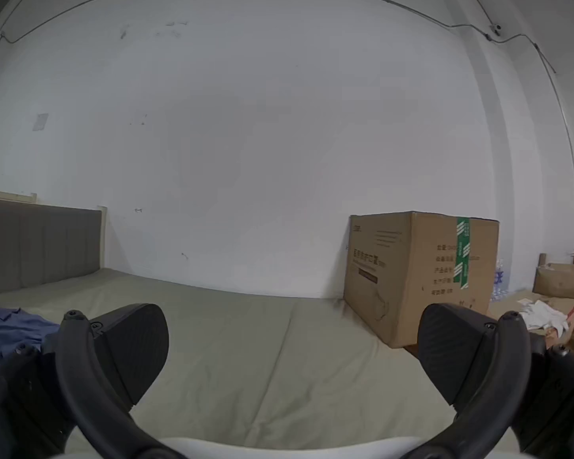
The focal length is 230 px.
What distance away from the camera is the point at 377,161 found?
4.229 feet

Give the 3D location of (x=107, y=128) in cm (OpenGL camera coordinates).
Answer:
(-124.6, 64.2, -111.0)

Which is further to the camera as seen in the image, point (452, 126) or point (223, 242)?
point (452, 126)

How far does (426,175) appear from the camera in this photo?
4.344ft

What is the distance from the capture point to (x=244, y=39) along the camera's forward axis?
1.173 metres

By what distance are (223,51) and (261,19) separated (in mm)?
429

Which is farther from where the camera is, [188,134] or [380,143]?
[380,143]

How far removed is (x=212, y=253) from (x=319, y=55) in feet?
4.837

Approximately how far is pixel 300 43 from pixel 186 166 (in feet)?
3.805

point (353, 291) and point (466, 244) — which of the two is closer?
point (466, 244)

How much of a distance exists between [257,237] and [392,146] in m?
1.032

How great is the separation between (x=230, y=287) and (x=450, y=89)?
2.291 metres

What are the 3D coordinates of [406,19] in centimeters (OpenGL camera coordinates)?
(115.5, 194.8, -127.5)

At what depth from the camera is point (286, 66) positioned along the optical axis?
121.0 centimetres

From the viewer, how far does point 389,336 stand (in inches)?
28.50

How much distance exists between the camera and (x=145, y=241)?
1.179m

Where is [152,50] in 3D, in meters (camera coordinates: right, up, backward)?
(-1.031, 1.296, -1.106)

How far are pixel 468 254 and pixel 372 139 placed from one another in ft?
2.990

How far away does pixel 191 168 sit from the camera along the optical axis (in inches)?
46.84

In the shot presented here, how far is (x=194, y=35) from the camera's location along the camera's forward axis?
3.714 ft

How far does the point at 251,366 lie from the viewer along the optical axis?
1.838 feet
